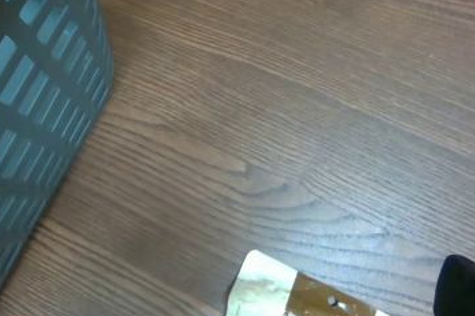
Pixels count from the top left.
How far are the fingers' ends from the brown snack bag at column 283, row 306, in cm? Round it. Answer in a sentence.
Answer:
Measured at the fingertips, my distance to the brown snack bag is 28cm.
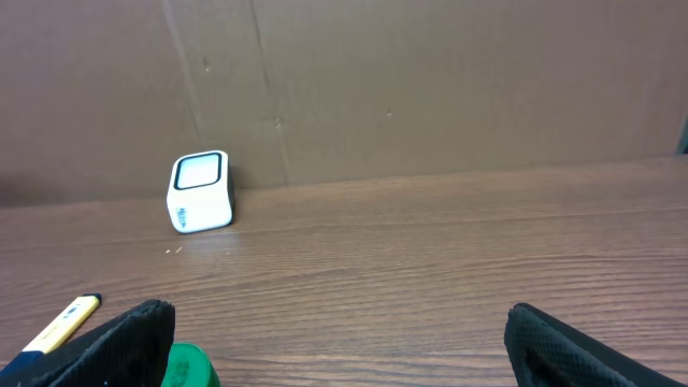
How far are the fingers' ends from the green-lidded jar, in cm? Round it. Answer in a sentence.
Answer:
Measured at the fingertips, my distance to the green-lidded jar is 16cm.
